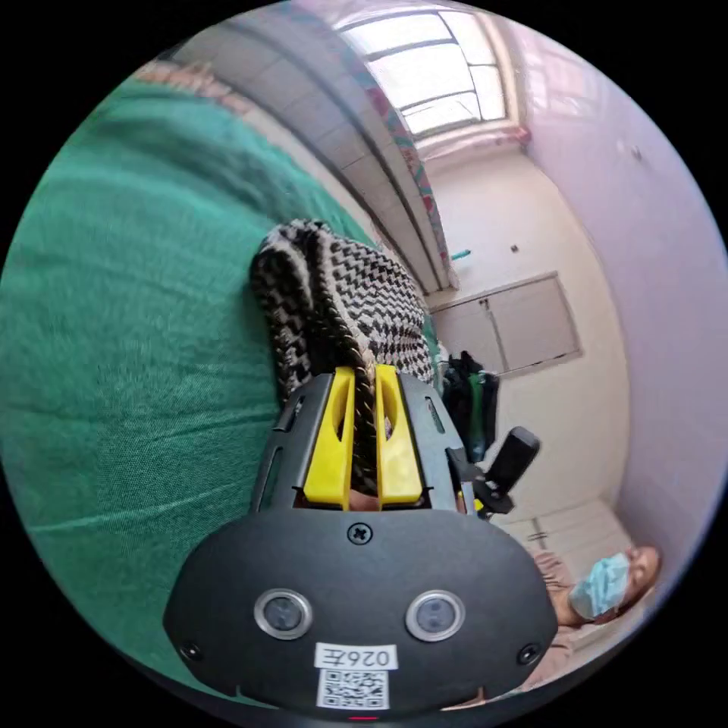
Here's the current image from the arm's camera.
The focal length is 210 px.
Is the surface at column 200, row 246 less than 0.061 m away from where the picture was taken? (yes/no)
no
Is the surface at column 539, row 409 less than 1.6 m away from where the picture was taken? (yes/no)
no
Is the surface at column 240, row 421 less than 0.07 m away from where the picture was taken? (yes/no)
no
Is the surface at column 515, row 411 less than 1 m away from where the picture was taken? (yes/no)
no
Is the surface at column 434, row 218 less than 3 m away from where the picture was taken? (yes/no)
yes
